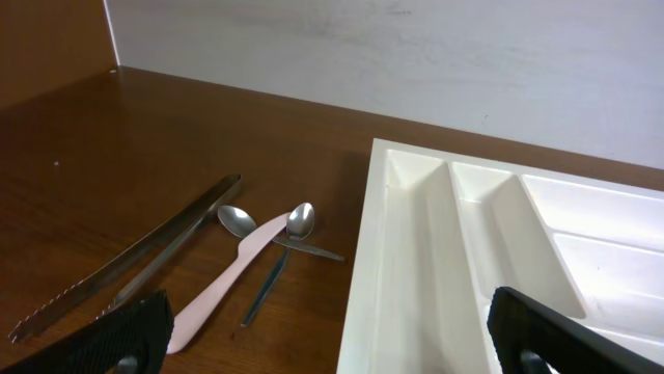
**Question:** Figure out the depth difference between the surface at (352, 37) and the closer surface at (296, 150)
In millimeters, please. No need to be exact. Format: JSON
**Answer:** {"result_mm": 73}

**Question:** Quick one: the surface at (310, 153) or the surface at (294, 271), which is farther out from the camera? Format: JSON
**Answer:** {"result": "surface at (310, 153)"}

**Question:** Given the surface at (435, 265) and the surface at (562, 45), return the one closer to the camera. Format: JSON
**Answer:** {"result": "surface at (435, 265)"}

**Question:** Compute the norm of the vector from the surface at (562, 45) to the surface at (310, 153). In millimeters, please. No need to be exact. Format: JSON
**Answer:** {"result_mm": 407}

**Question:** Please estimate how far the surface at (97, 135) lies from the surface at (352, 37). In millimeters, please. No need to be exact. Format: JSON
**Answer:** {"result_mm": 400}

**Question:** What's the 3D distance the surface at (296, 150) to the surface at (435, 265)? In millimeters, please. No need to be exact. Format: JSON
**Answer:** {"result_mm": 247}

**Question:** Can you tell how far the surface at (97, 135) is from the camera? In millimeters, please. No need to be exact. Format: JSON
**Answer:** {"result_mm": 443}

